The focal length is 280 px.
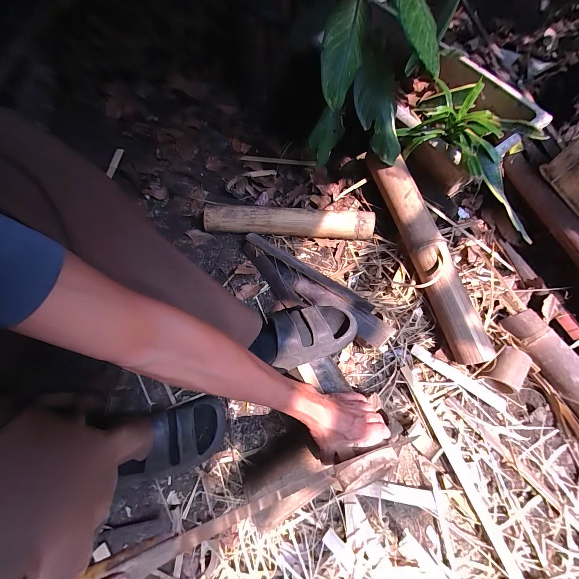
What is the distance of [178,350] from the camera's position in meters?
0.285

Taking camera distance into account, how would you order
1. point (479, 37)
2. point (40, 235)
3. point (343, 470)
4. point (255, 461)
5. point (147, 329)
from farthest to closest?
point (479, 37) → point (255, 461) → point (343, 470) → point (147, 329) → point (40, 235)

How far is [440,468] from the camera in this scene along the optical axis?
1.734 feet

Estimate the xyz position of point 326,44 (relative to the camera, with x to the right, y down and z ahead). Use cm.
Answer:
(7.5, -48.8, 55.6)

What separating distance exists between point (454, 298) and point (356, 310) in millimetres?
202

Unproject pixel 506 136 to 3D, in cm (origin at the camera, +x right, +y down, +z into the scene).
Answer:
(48.6, -34.2, 62.5)

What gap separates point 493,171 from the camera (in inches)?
24.32

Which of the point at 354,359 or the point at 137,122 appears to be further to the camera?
the point at 137,122

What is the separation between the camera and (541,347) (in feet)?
1.906

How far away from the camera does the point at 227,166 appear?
930mm

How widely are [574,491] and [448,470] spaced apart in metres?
0.225

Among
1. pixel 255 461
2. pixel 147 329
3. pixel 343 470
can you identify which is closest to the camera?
pixel 147 329

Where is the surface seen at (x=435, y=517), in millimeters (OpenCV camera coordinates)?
(260, 408, 498)

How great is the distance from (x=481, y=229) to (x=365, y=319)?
49.4 cm

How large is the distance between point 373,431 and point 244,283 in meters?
0.420

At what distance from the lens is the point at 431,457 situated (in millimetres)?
518

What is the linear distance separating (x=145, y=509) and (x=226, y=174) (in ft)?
2.857

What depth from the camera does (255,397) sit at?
339 millimetres

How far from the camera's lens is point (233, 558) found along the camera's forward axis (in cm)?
47.0

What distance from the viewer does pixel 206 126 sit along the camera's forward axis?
3.397 feet

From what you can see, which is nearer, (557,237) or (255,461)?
(255,461)

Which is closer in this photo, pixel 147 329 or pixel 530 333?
pixel 147 329

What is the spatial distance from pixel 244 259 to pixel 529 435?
0.711 meters
